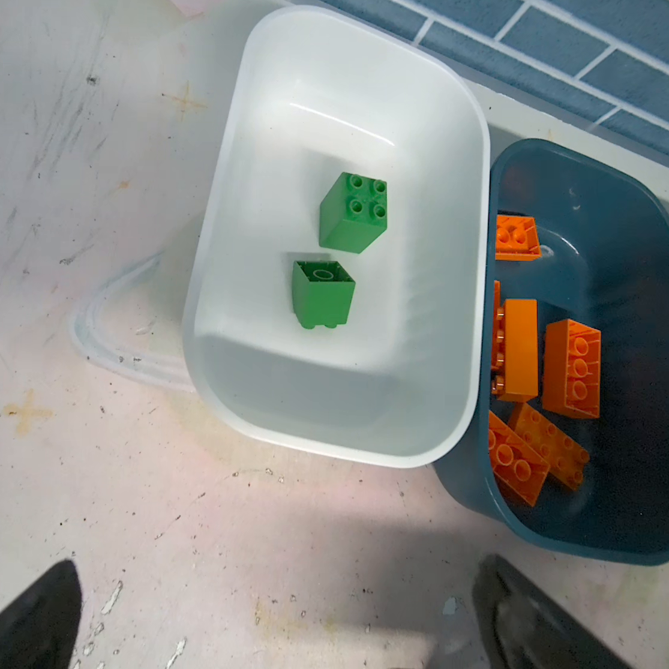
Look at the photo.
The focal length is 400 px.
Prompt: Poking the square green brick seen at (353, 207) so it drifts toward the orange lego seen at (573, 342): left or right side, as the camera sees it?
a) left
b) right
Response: a

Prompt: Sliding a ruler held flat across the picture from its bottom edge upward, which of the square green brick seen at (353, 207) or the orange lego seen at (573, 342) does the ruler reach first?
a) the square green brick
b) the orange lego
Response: b

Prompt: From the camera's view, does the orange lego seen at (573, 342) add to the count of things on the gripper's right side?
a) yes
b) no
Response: a

